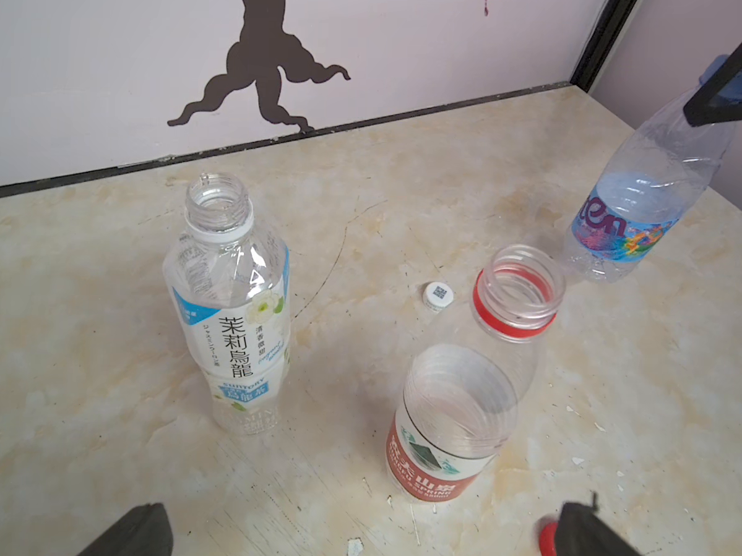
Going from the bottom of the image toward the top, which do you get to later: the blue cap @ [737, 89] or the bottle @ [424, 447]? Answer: the blue cap
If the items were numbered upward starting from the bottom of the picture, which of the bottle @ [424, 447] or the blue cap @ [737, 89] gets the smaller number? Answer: the bottle
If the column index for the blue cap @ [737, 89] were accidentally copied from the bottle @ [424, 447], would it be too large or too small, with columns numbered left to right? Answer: too small
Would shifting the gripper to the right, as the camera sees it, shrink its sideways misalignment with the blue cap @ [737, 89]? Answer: yes
